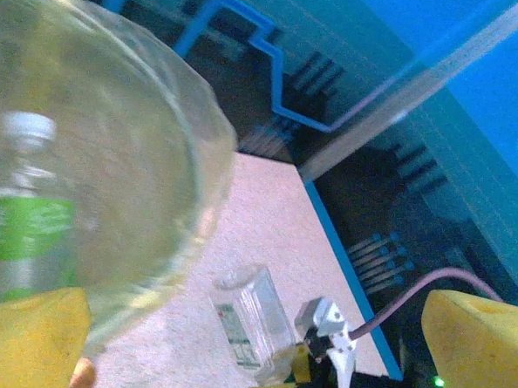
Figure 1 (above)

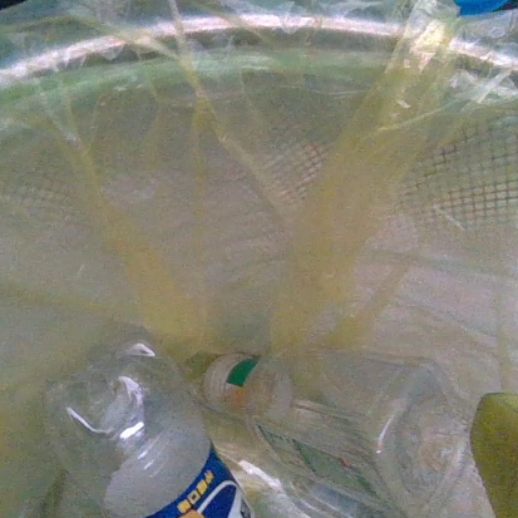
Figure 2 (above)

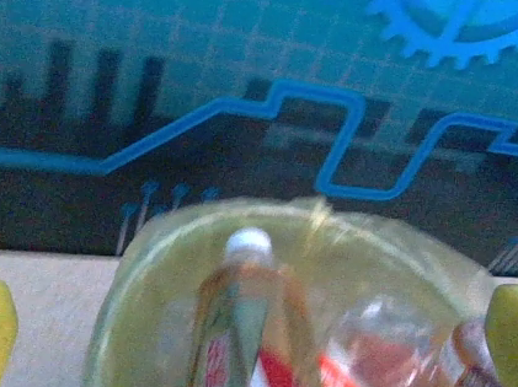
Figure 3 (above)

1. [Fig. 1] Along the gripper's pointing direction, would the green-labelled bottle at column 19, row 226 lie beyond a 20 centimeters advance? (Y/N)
N.
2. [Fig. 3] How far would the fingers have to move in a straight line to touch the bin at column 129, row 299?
20.6 centimeters from the fingertips.
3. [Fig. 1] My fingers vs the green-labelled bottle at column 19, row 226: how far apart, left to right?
Should be 15.3 centimeters left.
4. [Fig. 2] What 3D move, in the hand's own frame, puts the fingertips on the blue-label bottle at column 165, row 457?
2.9 centimeters left, 10.5 centimeters down and 7.5 centimeters forward to get there.
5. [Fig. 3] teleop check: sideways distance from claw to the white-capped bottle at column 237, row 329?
For the white-capped bottle at column 237, row 329: 0.6 centimeters left.
